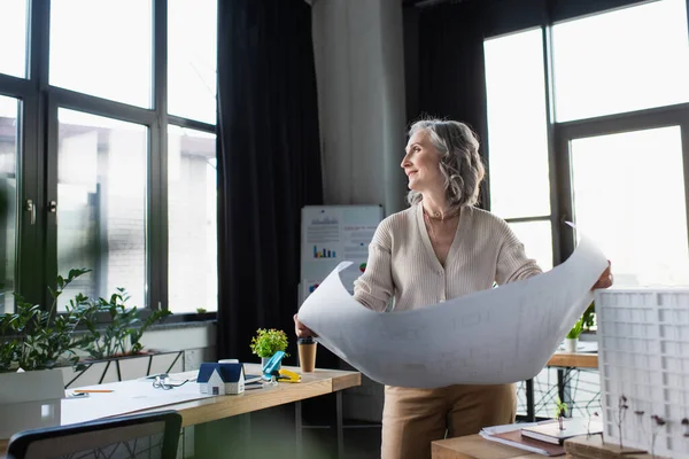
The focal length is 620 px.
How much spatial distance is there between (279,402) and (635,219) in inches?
130

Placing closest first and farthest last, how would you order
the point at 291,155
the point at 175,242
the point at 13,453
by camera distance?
the point at 13,453 → the point at 175,242 → the point at 291,155

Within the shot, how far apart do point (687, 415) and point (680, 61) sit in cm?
423

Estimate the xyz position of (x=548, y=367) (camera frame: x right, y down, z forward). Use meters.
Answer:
(1.45, 0.99, 4.45)

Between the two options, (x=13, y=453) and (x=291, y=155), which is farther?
(x=291, y=155)

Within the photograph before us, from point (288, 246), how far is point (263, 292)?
486 millimetres

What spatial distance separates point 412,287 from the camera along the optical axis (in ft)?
5.34

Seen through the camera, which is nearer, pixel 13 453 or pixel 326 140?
pixel 13 453

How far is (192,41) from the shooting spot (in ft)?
15.2

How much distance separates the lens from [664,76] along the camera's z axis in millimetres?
4402

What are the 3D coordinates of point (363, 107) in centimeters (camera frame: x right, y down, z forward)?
(16, -104, 529)

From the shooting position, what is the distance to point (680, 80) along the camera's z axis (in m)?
4.33

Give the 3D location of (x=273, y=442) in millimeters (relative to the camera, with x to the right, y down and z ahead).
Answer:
(-483, 1456, 4270)

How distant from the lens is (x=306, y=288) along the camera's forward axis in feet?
15.8

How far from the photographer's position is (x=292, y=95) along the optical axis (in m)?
5.18

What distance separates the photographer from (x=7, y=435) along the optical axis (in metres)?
1.33

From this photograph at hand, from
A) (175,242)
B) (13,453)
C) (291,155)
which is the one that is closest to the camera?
(13,453)

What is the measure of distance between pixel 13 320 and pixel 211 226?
11.4ft

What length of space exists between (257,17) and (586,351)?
344cm

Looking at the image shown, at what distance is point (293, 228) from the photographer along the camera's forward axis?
5004 millimetres

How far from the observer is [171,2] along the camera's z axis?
445 cm

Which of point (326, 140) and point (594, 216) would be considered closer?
point (594, 216)

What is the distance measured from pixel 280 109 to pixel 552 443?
4112 millimetres
